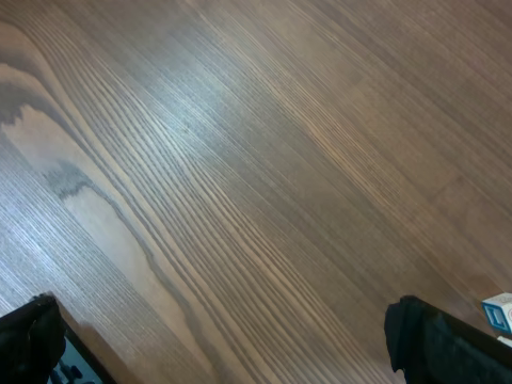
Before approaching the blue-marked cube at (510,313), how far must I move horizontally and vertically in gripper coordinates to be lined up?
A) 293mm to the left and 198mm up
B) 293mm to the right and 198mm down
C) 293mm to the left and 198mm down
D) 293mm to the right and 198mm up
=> B
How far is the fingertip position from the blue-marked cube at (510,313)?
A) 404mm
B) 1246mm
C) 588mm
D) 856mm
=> A
